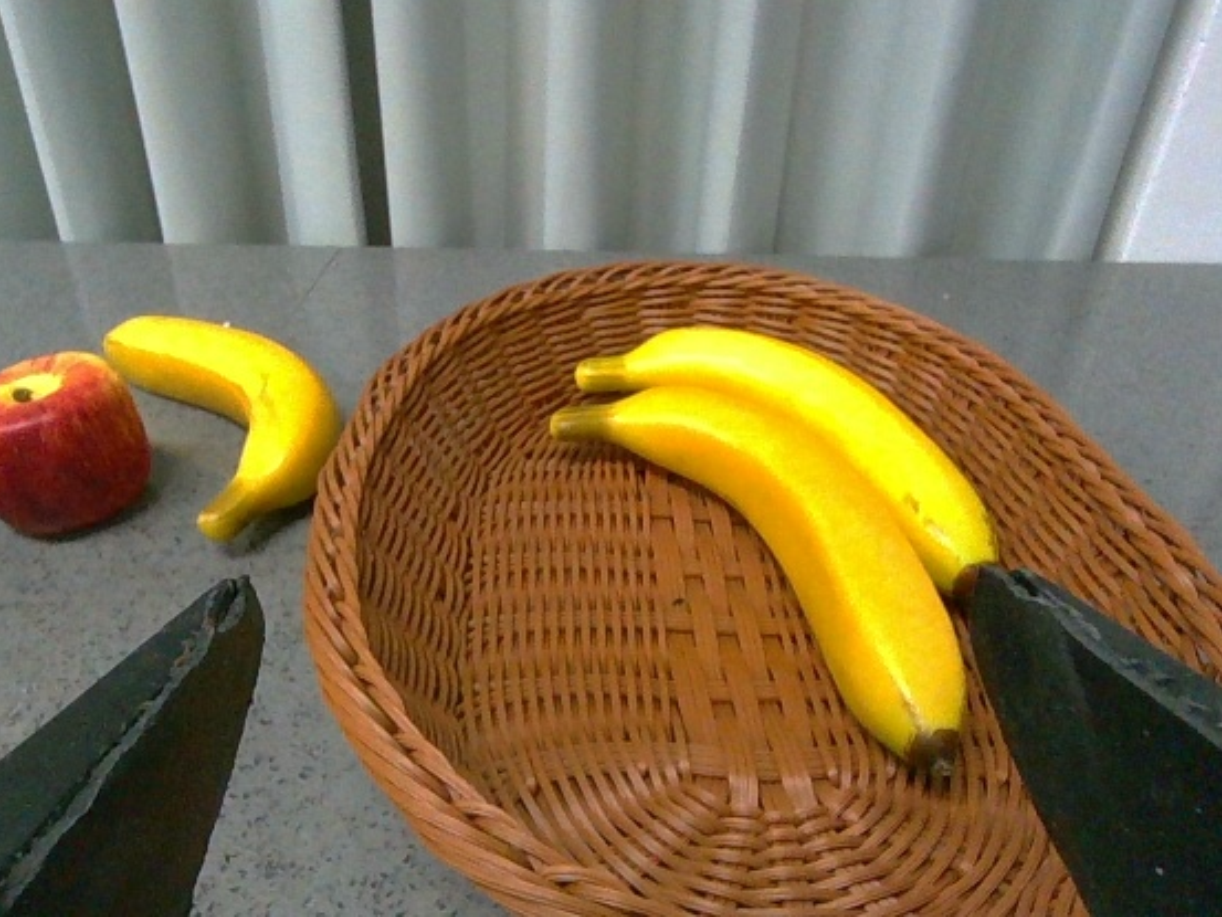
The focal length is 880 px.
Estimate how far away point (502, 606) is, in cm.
30.4
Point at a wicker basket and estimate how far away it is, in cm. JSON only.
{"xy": [569, 661], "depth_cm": 28.3}
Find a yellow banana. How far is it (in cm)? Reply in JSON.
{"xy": [765, 370], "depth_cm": 37.8}
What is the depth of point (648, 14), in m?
0.601
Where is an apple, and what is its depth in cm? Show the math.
Pixel: (47, 436)
Edges: (21, 364), (83, 529)
Apparent size = sqrt((83 - 21)**2 + (529 - 364)**2) = 176 px
Physical size ~ 7.2 cm
Distance = focal length * physical size / apparent size = 880 * 7.2 / 176 = 36.0 cm
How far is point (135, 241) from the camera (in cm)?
68.6
